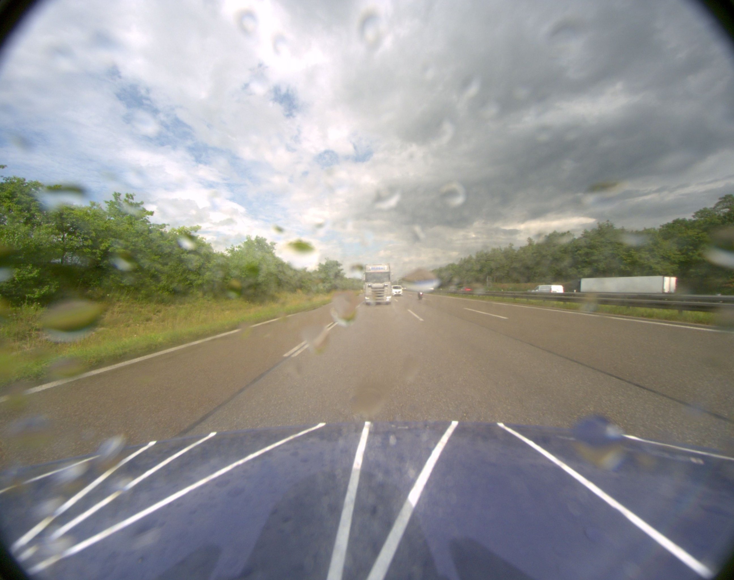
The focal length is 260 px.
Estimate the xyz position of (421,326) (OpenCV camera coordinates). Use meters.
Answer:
(2.21, 1.42, 10.72)

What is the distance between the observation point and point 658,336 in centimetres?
755

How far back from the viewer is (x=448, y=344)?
7.38m

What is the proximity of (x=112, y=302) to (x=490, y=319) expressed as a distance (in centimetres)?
1901

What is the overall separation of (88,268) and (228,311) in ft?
26.8

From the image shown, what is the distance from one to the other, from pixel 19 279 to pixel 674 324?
23.7 m

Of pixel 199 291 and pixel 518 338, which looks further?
pixel 199 291

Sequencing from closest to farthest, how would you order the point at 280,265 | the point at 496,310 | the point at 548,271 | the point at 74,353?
the point at 74,353, the point at 496,310, the point at 280,265, the point at 548,271

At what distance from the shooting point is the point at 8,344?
8191 millimetres

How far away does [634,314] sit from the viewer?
10.9 m

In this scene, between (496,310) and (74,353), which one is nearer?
(74,353)

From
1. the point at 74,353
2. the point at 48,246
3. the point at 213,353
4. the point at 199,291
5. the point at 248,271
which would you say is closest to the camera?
the point at 213,353

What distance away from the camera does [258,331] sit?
10512mm

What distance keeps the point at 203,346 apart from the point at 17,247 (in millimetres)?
8248

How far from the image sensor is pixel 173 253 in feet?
59.9

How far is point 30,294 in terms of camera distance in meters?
9.79

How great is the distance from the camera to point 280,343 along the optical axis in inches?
316

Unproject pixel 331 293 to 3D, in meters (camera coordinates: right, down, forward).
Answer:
(-9.01, 0.11, 62.21)

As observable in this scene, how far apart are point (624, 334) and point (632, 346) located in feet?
6.15

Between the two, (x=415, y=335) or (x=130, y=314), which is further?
(x=130, y=314)

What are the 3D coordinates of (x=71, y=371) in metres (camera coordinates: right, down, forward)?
(-6.21, 1.65, 5.39)

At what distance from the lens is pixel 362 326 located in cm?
1119

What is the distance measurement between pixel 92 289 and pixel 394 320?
1543 cm
